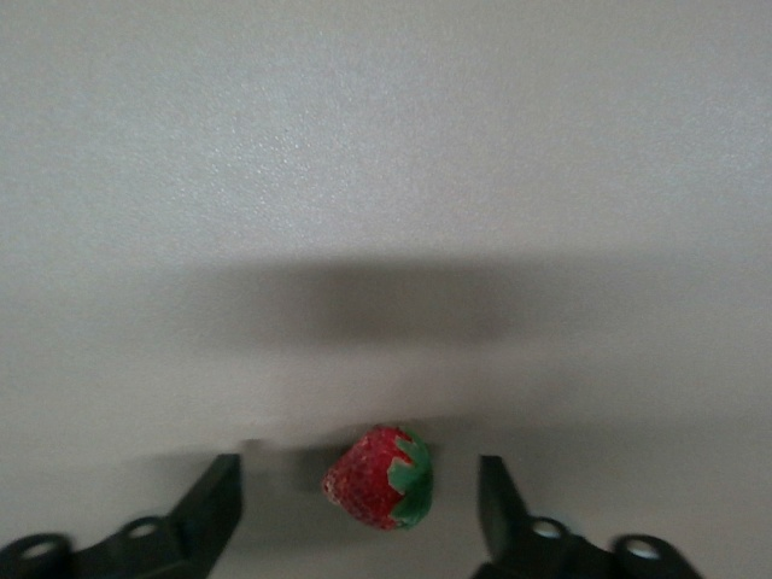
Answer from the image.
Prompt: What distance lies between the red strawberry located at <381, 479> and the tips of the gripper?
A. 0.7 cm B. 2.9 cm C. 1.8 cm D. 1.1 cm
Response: B

